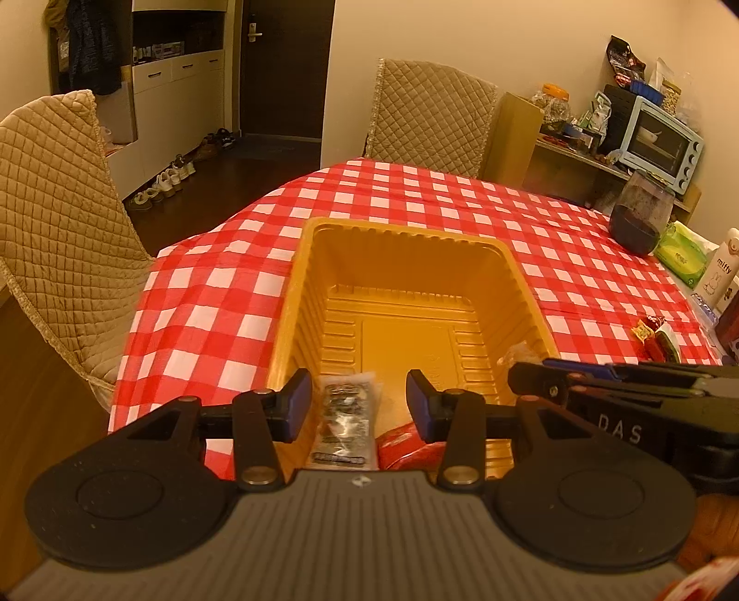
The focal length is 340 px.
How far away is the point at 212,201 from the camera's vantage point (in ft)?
6.523

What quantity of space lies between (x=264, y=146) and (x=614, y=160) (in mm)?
2676

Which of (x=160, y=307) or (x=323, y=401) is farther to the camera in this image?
(x=160, y=307)

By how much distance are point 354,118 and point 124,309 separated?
45.06 inches

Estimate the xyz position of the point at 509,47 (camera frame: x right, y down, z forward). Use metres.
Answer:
(0.606, -0.989, 1.037)

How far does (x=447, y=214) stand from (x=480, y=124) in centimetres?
80.8

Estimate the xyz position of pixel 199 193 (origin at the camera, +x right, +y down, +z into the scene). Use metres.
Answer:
(-1.071, -0.659, 2.062)

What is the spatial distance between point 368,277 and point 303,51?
9.637 ft

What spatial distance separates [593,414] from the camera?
105 millimetres

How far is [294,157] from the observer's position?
262.2cm

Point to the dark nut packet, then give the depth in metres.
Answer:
[346, 416], 0.231 metres

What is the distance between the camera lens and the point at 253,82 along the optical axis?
263.7 centimetres

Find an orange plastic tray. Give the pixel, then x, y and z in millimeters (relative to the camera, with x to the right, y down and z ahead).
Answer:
(402, 231), at (42, -60, 341)

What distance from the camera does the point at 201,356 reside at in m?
0.278

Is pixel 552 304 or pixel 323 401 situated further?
pixel 552 304

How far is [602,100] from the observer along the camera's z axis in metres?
0.985

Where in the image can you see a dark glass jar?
(639, 222)

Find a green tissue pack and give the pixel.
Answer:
[681, 254]

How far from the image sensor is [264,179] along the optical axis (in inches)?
89.49

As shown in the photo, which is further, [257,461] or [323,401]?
[323,401]

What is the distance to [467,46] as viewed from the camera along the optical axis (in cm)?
107.1

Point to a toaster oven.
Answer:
(658, 143)

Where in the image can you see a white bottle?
(723,272)
